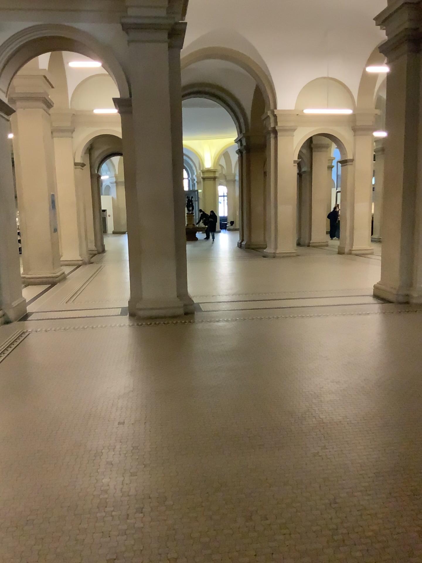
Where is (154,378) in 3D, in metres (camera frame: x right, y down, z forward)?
(-0.52, 0.95, 4.30)

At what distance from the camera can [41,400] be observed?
386cm

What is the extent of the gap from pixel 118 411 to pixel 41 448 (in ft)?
2.24

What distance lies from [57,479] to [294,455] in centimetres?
144

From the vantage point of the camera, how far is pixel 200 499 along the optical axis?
251 centimetres

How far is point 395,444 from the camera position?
3039 millimetres

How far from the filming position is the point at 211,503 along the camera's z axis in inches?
97.5

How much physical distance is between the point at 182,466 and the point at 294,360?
2.13 m

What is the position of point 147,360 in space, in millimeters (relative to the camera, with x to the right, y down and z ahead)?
(-643, 873, 4770)

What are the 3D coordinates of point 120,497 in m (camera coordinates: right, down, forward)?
(-0.49, 1.21, 2.54)

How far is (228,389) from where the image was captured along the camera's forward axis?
402 centimetres

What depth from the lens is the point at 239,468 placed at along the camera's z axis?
9.19 ft

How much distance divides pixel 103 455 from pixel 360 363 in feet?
8.79

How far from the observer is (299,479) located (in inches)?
105

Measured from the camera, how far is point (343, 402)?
3.69 m

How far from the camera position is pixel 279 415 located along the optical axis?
3.50 meters
